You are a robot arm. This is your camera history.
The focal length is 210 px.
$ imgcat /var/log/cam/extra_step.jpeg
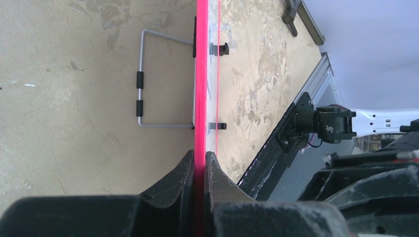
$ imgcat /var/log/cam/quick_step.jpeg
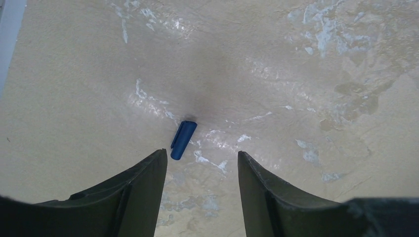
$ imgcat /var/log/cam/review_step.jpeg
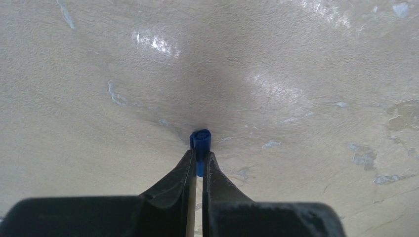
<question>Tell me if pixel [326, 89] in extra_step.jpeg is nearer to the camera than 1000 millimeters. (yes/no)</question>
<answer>yes</answer>
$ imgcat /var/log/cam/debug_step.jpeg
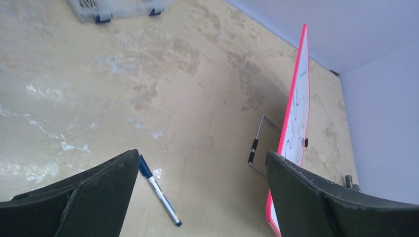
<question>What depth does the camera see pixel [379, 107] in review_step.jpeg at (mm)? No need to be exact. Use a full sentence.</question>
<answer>Pixel [379, 107] in review_step.jpeg has a depth from the camera of 129 millimeters.</answer>
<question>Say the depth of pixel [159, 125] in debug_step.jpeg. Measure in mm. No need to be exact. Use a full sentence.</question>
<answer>Pixel [159, 125] in debug_step.jpeg appears at a camera distance of 405 millimeters.</answer>
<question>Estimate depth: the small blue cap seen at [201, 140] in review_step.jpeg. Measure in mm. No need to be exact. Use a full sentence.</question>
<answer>The distance from the camera to the small blue cap seen at [201, 140] in review_step.jpeg comes out to 142 millimeters.</answer>
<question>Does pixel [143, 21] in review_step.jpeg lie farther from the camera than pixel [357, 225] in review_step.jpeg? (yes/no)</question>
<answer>no</answer>
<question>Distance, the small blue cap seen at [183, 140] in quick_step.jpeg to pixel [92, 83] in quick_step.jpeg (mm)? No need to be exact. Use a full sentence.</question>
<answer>Measured point to point, the small blue cap seen at [183, 140] in quick_step.jpeg and pixel [92, 83] in quick_step.jpeg are 97 millimeters apart.</answer>
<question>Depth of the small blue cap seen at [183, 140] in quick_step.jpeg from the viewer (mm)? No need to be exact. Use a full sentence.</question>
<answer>The distance between the lens and the small blue cap seen at [183, 140] in quick_step.jpeg is 200 millimeters.</answer>
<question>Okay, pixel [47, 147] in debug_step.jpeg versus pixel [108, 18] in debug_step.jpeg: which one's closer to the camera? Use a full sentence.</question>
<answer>Checking pixel [47, 147] in debug_step.jpeg against pixel [108, 18] in debug_step.jpeg, the one with less depth is pixel [47, 147] in debug_step.jpeg.</answer>
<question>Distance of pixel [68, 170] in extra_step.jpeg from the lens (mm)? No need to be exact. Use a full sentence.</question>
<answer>Pixel [68, 170] in extra_step.jpeg is at a depth of 277 millimeters.</answer>
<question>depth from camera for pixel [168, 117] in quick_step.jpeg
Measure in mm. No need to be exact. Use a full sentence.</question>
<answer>The distance from the camera to pixel [168, 117] in quick_step.jpeg is 202 millimeters.</answer>
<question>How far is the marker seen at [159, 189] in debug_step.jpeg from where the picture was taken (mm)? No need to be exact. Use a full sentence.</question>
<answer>From where the picture was taken, the marker seen at [159, 189] in debug_step.jpeg is about 365 millimeters away.</answer>
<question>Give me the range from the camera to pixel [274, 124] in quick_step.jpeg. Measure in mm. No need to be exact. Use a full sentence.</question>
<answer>Pixel [274, 124] in quick_step.jpeg appears at a camera distance of 206 millimeters.</answer>
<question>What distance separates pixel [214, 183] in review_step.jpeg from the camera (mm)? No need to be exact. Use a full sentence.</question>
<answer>The camera sees pixel [214, 183] in review_step.jpeg at a depth of 88 millimeters.</answer>
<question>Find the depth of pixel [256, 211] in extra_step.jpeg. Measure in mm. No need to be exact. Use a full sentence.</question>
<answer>Pixel [256, 211] in extra_step.jpeg is at a depth of 32 millimeters.</answer>
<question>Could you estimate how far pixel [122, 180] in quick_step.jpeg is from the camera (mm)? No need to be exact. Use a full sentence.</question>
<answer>Pixel [122, 180] in quick_step.jpeg lies at roughly 90 millimeters from the camera.</answer>
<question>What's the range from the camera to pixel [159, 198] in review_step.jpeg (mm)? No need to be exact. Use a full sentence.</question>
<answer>The distance from the camera to pixel [159, 198] in review_step.jpeg comes out to 71 millimeters.</answer>
